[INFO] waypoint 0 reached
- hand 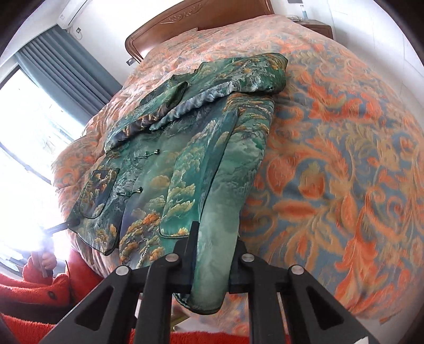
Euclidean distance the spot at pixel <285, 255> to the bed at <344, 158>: 156 mm
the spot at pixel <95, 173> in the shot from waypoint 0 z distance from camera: 398 mm
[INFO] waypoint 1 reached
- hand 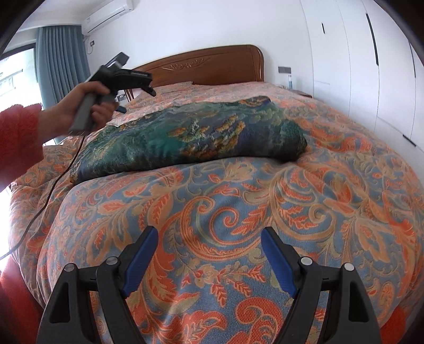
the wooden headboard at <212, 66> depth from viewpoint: 1524 mm
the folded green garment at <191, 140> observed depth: 264 mm
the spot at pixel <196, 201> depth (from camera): 187 mm
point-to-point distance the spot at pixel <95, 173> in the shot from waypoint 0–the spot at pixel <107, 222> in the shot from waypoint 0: 220 mm
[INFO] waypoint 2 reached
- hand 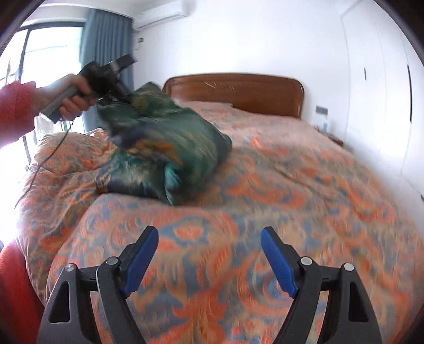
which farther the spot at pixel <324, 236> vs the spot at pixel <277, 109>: the spot at pixel <277, 109>
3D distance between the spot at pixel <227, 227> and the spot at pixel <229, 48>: 2171 mm
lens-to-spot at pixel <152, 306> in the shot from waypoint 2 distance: 116 mm
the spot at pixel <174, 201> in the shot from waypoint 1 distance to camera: 187 mm
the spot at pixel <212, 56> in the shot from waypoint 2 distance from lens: 1611 mm
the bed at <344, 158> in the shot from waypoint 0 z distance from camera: 167 mm
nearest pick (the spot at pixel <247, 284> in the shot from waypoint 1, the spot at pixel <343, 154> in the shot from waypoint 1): the spot at pixel <247, 284> in the shot from waypoint 1
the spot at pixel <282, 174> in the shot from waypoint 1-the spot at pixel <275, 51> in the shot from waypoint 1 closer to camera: the spot at pixel <282, 174> in the shot from waypoint 1
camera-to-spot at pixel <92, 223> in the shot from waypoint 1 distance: 165 mm
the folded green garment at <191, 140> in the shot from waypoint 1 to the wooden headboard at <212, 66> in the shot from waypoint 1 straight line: 1783 mm
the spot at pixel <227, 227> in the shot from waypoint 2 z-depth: 222 mm
